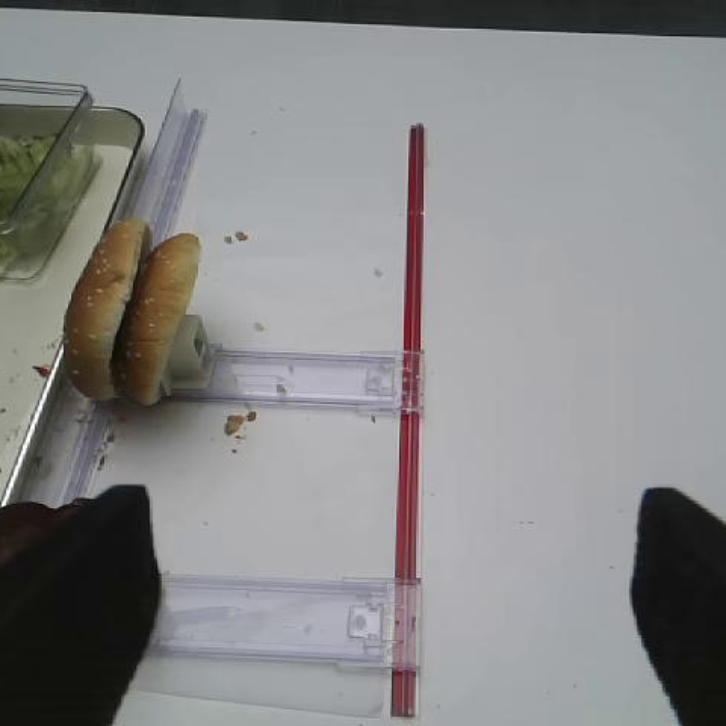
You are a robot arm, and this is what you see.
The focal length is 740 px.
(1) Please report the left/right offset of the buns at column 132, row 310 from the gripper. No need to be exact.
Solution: Something like 0.12 metres left.
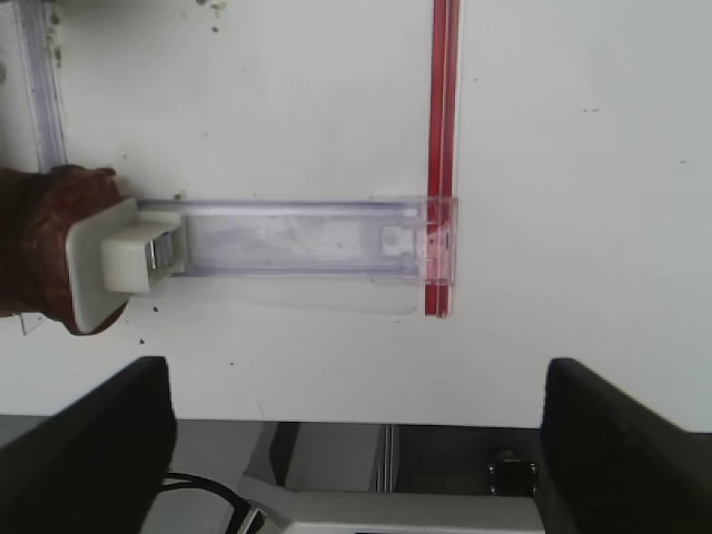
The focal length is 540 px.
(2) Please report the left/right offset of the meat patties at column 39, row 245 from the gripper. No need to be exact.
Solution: Something like 0.10 metres left.
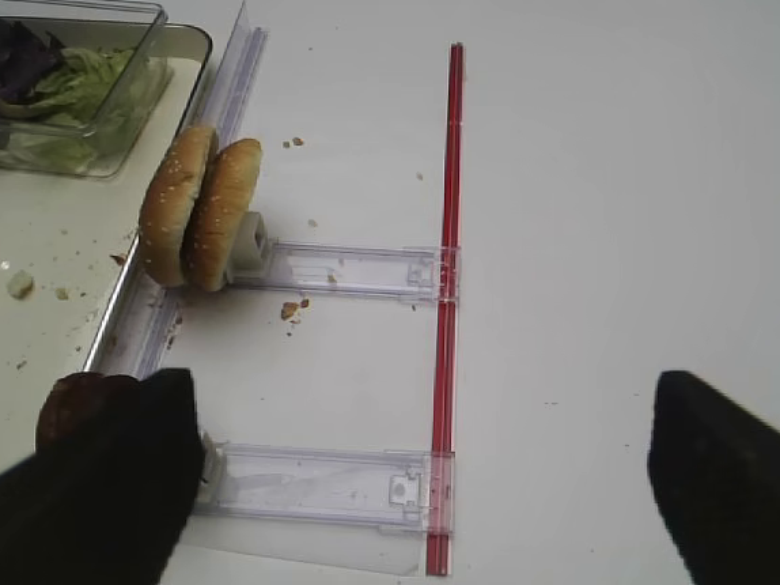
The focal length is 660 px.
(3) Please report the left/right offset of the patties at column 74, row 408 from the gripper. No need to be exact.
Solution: Something like 0.15 metres left.
